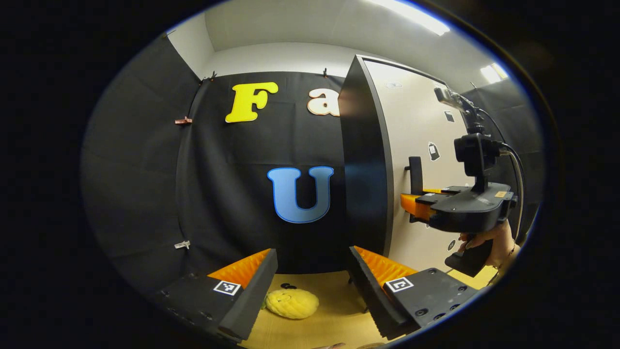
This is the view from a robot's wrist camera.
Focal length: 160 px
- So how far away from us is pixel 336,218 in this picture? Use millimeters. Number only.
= 748
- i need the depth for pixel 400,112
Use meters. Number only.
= 0.299
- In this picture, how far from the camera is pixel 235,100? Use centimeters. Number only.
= 71.7
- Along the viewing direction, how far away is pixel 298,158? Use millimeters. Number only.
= 748
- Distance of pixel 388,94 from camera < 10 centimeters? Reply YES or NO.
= NO
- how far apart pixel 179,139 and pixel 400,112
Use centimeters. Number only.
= 98.2
